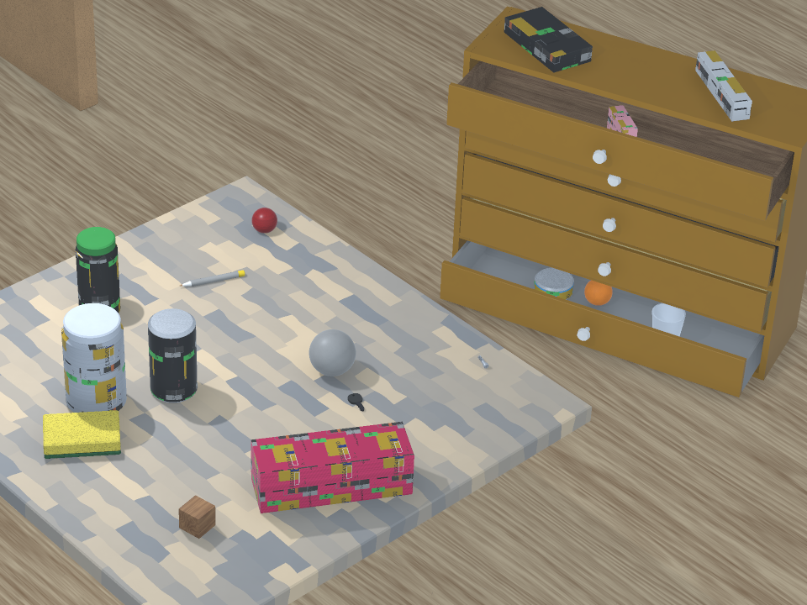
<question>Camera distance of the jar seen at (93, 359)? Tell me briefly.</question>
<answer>Approximately 10.3 ft.</answer>
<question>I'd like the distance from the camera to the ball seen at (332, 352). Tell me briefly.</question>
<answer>10.7 ft.</answer>
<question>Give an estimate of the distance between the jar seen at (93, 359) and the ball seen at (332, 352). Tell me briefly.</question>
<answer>~1.1 ft</answer>
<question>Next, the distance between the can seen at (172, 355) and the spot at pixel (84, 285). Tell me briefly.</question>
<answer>Somewhere around 0.8 ft.</answer>
